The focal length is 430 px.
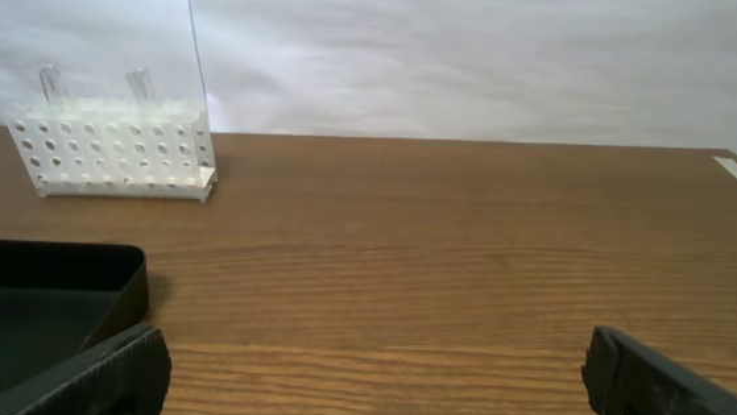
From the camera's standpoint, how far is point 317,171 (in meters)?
0.531

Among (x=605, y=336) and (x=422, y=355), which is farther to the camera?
(x=422, y=355)

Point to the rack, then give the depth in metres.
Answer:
[112,149], 0.438 metres

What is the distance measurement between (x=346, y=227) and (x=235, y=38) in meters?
0.306

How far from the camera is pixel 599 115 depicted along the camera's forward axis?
0.609 m

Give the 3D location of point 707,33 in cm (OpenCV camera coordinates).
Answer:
(43.1, -22.1, 54.5)

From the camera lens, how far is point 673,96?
59.1cm

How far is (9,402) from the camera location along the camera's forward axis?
6.3 centimetres

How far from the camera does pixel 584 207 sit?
48.2 cm

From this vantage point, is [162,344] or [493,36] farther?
[493,36]

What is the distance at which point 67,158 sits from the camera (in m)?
0.445

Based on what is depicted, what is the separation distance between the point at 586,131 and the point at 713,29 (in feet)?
0.609

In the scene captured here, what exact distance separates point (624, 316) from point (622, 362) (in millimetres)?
308

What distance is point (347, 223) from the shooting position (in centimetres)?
44.0

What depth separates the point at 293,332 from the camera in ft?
1.038

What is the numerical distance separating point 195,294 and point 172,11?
385 mm

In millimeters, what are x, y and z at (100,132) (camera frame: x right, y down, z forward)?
(-264, -74, 429)

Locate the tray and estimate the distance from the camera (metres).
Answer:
[34, 306], 0.328 metres
